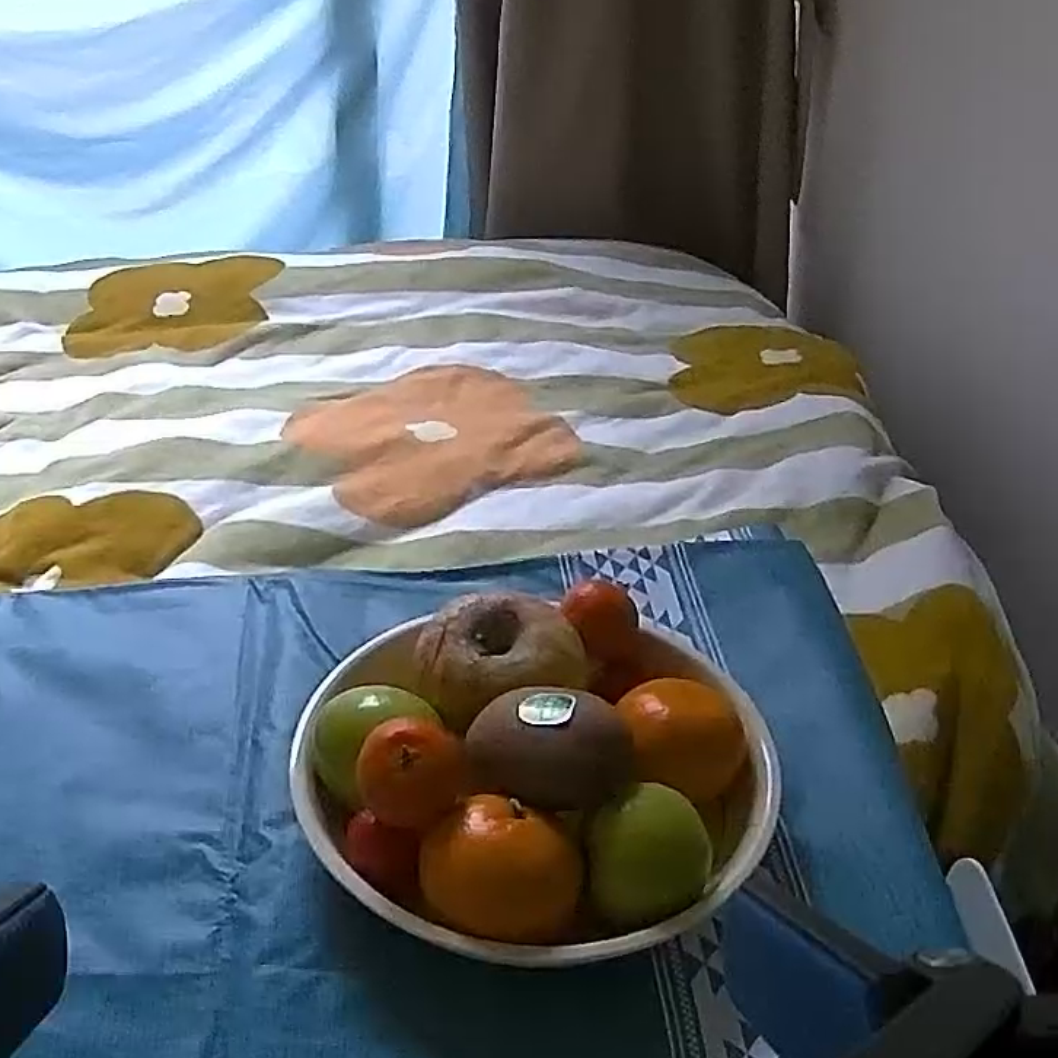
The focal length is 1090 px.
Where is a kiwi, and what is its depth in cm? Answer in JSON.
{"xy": [551, 745], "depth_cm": 39.1}
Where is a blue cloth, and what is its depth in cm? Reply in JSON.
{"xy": [111, 764], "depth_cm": 49.6}
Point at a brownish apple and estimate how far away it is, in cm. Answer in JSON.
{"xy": [500, 643], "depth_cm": 45.9}
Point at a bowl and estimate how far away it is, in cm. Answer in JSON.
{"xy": [755, 815], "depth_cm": 41.7}
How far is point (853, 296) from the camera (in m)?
1.370
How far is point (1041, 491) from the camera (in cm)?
100.8
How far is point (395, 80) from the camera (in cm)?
159.4
